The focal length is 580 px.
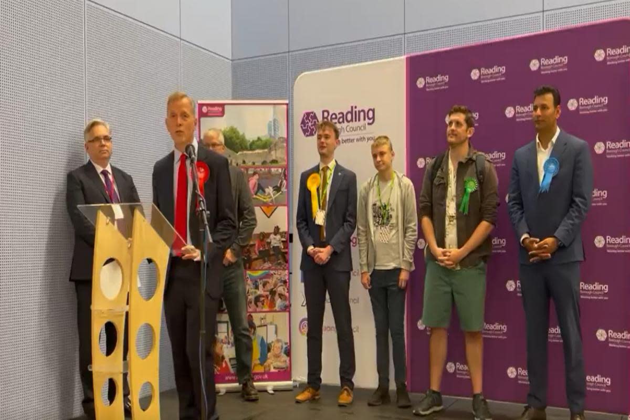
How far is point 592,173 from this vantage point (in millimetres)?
3537

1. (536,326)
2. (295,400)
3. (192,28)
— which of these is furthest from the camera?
(192,28)

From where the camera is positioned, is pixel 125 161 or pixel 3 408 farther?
pixel 125 161

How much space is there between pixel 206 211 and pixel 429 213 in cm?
184

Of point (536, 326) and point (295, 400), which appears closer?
point (536, 326)

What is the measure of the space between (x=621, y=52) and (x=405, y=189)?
158cm

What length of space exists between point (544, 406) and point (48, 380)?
3.24m

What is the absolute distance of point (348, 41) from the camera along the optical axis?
5.74 m

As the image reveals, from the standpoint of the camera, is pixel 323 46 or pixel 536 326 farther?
pixel 323 46

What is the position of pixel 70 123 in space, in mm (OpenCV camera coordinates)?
(-1761, -626, 4152)

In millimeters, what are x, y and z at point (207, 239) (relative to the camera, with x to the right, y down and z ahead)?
(-477, 129, 2545)

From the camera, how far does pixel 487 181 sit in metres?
3.67

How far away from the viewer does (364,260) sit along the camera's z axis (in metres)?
4.09

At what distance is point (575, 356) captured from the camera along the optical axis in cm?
334

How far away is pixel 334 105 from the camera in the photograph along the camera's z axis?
15.2 ft

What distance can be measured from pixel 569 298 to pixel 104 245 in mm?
2584

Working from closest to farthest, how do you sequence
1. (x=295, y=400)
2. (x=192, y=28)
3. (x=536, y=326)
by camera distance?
(x=536, y=326), (x=295, y=400), (x=192, y=28)

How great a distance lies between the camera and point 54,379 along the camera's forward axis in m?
3.95

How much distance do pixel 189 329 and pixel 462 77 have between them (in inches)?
101

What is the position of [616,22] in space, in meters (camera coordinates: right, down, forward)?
(1.86, -1.16, 3.57)

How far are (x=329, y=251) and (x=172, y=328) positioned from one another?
1.31 metres

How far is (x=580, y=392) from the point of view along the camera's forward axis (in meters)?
3.34

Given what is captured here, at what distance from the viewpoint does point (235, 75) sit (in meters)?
6.22
